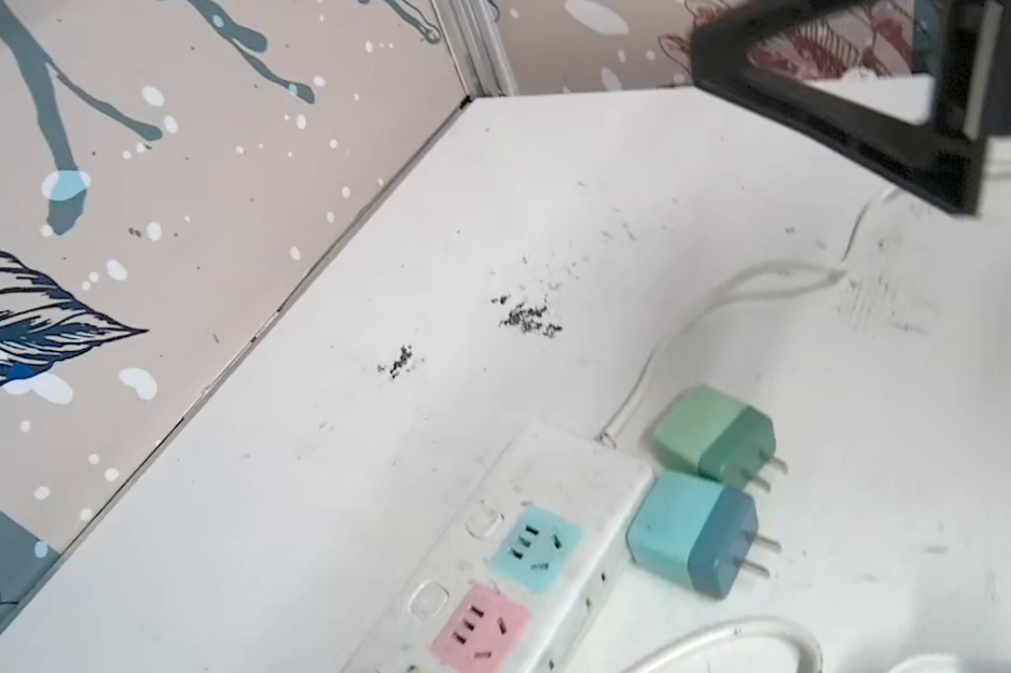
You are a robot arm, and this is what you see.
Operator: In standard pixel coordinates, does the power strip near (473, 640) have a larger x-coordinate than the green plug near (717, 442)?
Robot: no
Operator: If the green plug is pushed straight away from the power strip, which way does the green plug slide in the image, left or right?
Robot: right
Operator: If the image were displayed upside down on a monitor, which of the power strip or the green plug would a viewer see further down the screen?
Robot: the green plug
